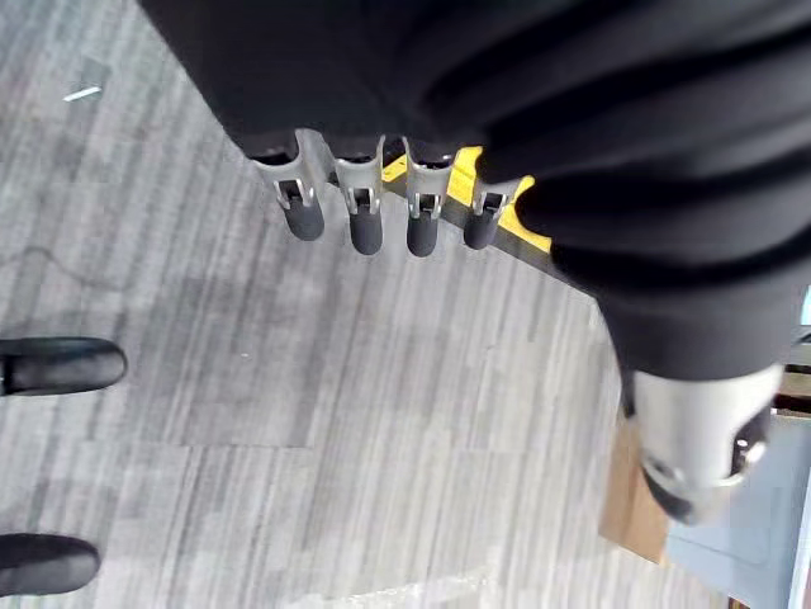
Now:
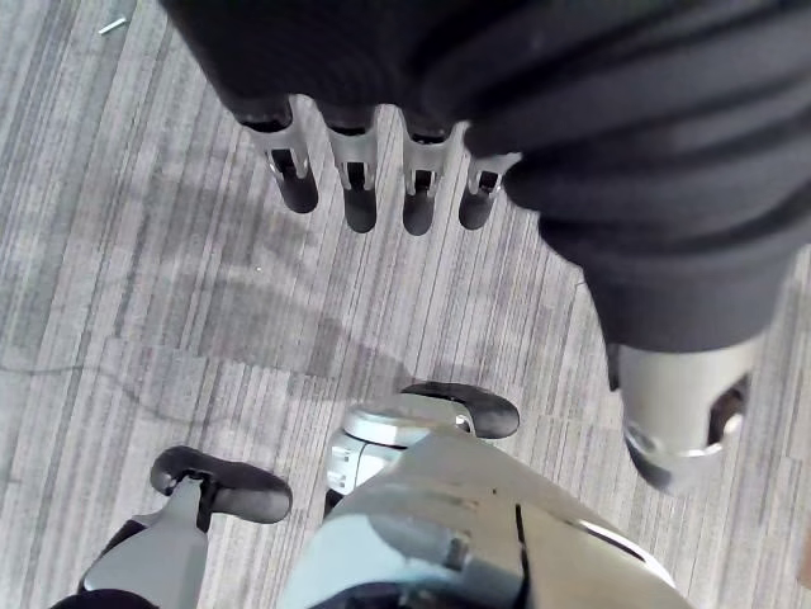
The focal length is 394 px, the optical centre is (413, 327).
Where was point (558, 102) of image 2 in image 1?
on the gripper
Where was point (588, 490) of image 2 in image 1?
[486, 478]
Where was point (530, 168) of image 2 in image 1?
on the gripper
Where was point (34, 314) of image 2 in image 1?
out of view
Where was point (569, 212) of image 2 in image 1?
on the gripper
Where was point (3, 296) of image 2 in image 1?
out of view
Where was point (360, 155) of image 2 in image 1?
moved
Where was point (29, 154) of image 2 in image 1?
out of view
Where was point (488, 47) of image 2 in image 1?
on the gripper
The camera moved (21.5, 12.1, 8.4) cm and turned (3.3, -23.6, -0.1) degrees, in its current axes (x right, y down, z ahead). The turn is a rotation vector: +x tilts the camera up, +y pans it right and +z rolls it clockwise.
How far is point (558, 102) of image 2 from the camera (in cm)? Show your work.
Match in image 1: it moves with the camera, so can't triangulate
Estimated depth ~ 5.4 cm
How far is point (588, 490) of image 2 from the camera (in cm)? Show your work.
Match in image 1: (486, 478)
Lens distortion: small
With the camera's turn undone = (486, 478) rotated by (-3.3, 23.6, 0.1) degrees = (685, 537)
Parallax in x = 685 - 588 = 97 px
Pixels from centre = 685 - 413 = 272 px
Depth = (focal length * move right - pixels from centre * move ahead) / parallax = (394 * 21.5 - 272 * 8.4) / 97 = (8471 - 2284.8) / 97 = 6186.2 / 97 = 63.8 cm
